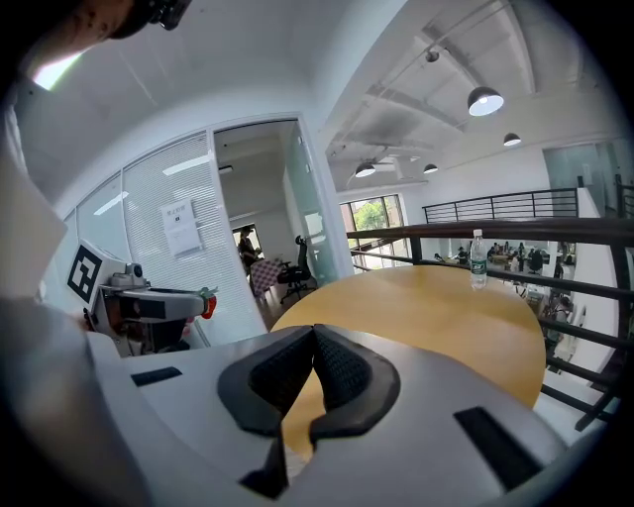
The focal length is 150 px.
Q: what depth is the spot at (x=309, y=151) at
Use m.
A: 1.37 m
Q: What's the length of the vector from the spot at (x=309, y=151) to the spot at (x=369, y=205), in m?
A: 4.58 m
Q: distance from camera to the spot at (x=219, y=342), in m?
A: 1.22 m
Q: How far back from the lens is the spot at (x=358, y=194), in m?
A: 5.01 m
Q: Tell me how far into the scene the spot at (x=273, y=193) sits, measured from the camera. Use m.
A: 3.86 m
